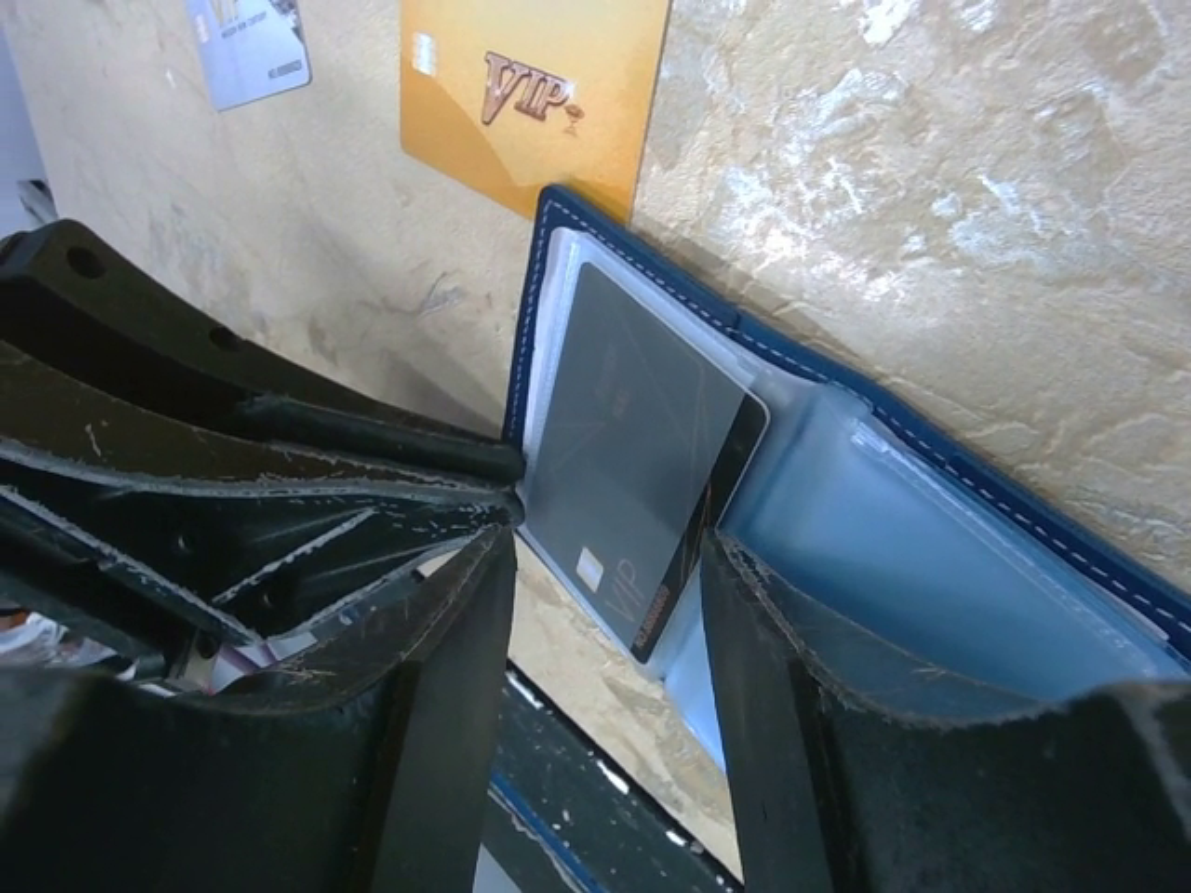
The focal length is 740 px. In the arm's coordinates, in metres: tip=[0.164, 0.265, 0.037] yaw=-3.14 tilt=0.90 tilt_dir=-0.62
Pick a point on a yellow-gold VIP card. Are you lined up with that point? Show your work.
Yellow-gold VIP card: at (527, 93)
Spot straight below the gripper: (658, 518)
Offset right in the picture ≈ -0.046 m
Offset up in the picture ≈ 0.085 m
Picture right, in the arm's axes = (cos(yaw), sin(yaw)) = (cos(-3.14), sin(-3.14)) = (-1.000, -0.002)
Picture up, in the arm's axes = (-sin(yaw), cos(yaw)) = (0.002, -1.000)
Move = offset right × picture right + offset up × picture up = -0.046 × (-1.000, -0.002) + 0.085 × (0.002, -1.000) = (0.046, -0.085) m
Target = tip + move = (0.164, 0.265) + (0.046, -0.085) = (0.210, 0.180) m
Length of the move = √(0.046² + (-0.085)²) = 0.097 m
Lined up (within 0.02 m)? 0.097 ≥ 0.02, so no
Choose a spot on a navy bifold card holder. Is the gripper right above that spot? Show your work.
Navy bifold card holder: at (667, 419)
Spot straight below the gripper: (658, 518)
Offset right in the picture ≈ 0.002 m
Offset up in the picture ≈ 0.024 m
Picture right, in the arm's axes = (cos(yaw), sin(yaw)) = (cos(-3.14), sin(-3.14)) = (-1.000, -0.002)
Picture up, in the arm's axes = (-sin(yaw), cos(yaw)) = (0.002, -1.000)
Move = offset right × picture right + offset up × picture up = 0.002 × (-1.000, -0.002) + 0.024 × (0.002, -1.000) = (-0.002, -0.024) m
Target = tip + move = (0.164, 0.265) + (-0.002, -0.024) = (0.162, 0.241) m
Length of the move = √((-0.002)² + (-0.024)²) = 0.024 m
Lined up (within 0.02 m)? 0.024 ≥ 0.02, so no
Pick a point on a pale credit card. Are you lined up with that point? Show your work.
Pale credit card: at (250, 38)
Spot straight below the gripper: (658, 518)
Offset right in the picture ≈ -0.185 m
Offset up in the picture ≈ 0.108 m
Picture right, in the arm's axes = (cos(yaw), sin(yaw)) = (cos(-3.14), sin(-3.14)) = (-1.000, -0.002)
Picture up, in the arm's axes = (-sin(yaw), cos(yaw)) = (0.002, -1.000)
Move = offset right × picture right + offset up × picture up = -0.185 × (-1.000, -0.002) + 0.108 × (0.002, -1.000) = (0.185, -0.108) m
Target = tip + move = (0.164, 0.265) + (0.185, -0.108) = (0.349, 0.157) m
Length of the move = √(0.185² + (-0.108)²) = 0.214 m
Lined up (within 0.02 m)? 0.214 ≥ 0.02, so no
